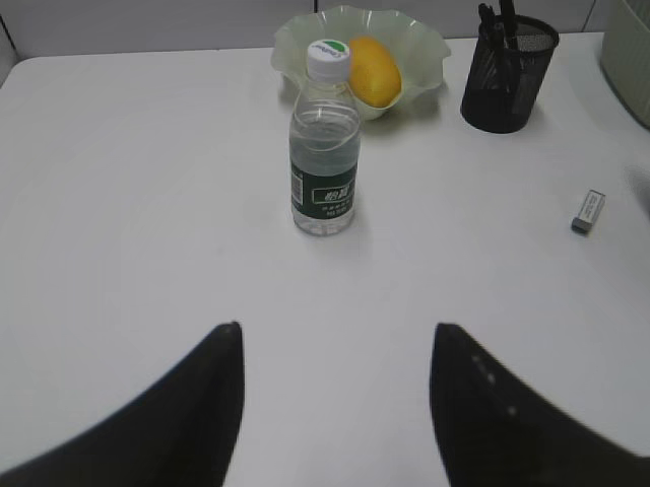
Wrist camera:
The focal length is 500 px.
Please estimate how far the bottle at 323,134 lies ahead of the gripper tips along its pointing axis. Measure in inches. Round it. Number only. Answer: 11
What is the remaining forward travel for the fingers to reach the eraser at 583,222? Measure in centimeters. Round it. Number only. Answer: 34
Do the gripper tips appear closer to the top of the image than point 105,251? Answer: no
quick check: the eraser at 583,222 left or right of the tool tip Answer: right
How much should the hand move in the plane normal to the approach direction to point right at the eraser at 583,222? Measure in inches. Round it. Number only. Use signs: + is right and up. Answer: 9, -4
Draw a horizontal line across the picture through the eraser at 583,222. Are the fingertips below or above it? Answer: below
